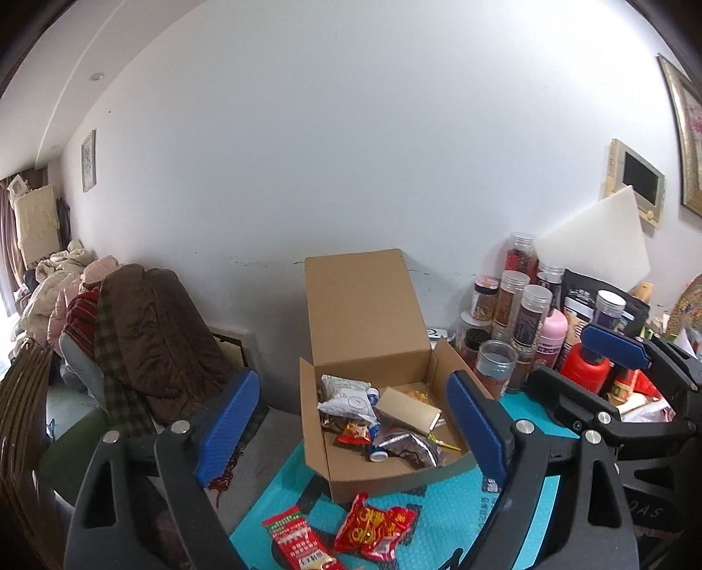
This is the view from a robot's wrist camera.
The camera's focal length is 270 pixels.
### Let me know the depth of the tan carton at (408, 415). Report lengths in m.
Roughly 0.383 m.

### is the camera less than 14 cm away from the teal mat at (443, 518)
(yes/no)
No.

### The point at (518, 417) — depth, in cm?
Its depth is about 41.6 cm.

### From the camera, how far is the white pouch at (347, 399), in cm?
Looks like 38.5 cm.

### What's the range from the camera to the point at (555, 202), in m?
Looks like 0.446 m.

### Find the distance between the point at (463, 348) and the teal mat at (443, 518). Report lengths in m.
Estimated: 0.352 m.

